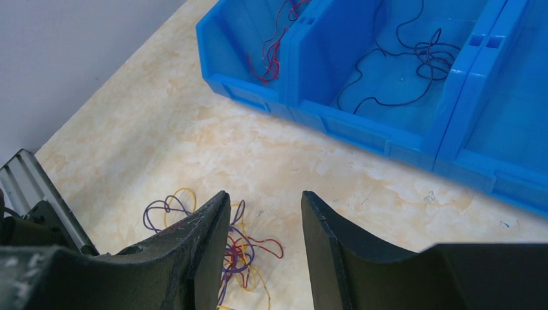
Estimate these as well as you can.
| lateral move to align with the blue bin at (488,116) | Right 219 mm |
| viewer distance to the blue bin at (488,116) | 277 mm |
